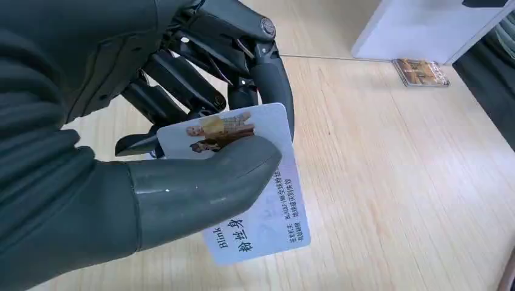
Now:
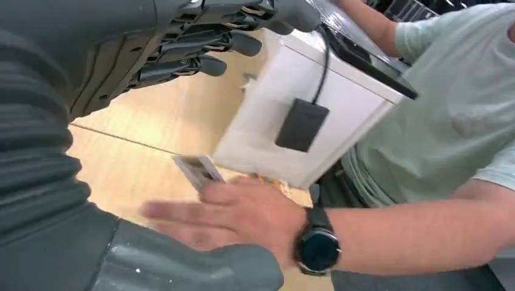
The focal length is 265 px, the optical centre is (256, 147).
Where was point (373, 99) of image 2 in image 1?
out of view
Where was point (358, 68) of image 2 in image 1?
out of view
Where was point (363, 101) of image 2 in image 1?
out of view
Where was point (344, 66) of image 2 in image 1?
out of view
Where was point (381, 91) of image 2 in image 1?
out of view
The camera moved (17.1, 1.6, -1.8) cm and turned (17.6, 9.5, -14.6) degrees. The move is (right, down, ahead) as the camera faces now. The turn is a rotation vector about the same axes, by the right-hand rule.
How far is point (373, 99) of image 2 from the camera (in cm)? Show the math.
Match in image 1: out of view, so can't triangulate
Depth: about 39.2 cm
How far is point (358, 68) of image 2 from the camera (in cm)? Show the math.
Match in image 1: out of view, so can't triangulate
Depth: about 36.1 cm
